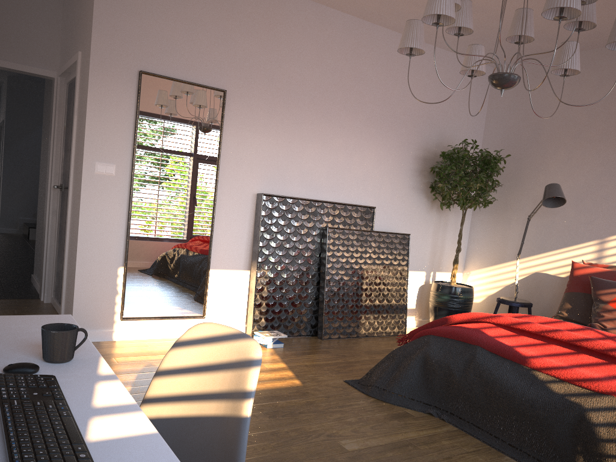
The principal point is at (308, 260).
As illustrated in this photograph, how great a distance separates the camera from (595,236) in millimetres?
4859

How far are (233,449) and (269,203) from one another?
3.51 m

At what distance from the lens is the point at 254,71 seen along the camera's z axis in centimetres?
435

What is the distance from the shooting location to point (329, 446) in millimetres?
2683

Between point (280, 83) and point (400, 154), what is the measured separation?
1491mm

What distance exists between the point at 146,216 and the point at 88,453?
3373 mm

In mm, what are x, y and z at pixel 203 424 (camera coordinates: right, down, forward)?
(-245, 385, 1250)

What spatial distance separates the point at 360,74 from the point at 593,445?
3.65 m

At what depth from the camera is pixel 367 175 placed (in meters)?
5.15

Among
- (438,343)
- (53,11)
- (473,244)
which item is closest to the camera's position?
(438,343)

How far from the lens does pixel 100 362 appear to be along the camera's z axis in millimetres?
1298

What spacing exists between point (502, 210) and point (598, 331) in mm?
2712

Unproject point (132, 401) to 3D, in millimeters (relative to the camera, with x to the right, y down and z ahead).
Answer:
(-358, 288, 1087)

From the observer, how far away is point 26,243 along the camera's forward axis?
8.96 m

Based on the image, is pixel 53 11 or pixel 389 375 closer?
pixel 389 375

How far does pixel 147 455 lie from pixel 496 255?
5398 mm

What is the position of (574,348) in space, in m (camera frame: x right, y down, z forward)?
(1.50, 0.50, 2.99)

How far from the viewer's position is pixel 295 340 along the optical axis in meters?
4.66

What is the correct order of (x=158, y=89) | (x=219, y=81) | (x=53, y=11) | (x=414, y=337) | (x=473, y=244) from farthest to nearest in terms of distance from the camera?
(x=473, y=244), (x=53, y=11), (x=219, y=81), (x=158, y=89), (x=414, y=337)

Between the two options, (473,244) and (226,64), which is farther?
(473,244)

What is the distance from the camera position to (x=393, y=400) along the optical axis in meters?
3.37

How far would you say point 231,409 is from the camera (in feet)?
3.83

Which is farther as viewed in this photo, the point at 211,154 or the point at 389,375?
the point at 211,154
